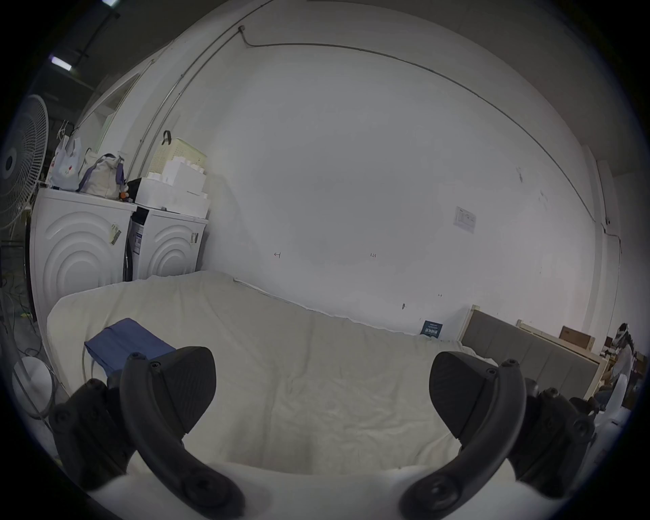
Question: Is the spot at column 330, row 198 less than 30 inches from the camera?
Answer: no

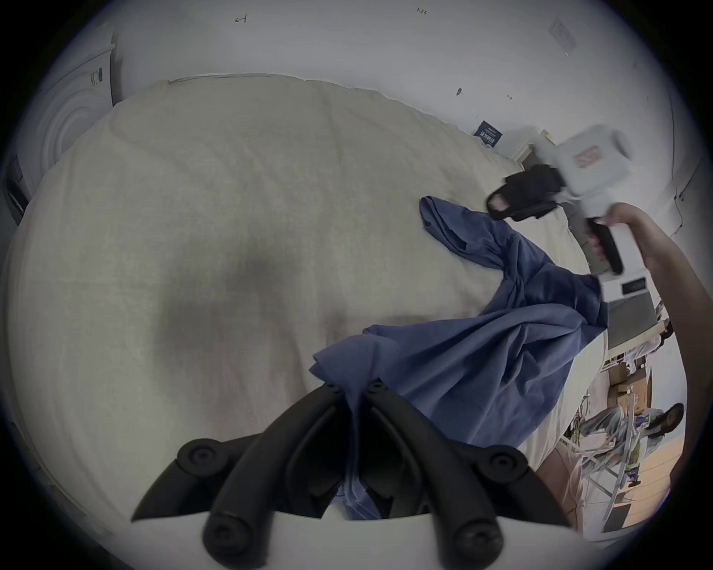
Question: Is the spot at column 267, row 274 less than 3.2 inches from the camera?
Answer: no

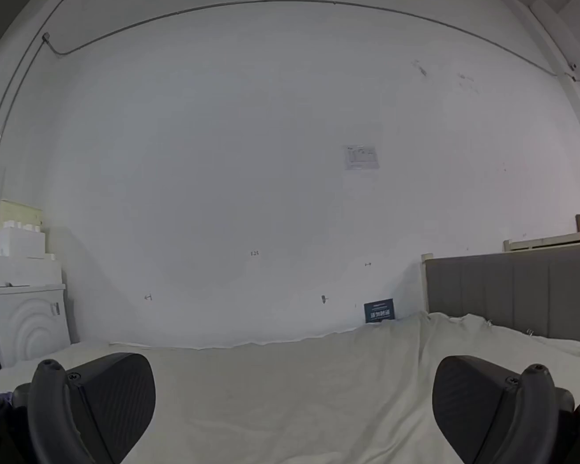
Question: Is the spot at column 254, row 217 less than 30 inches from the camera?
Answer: no

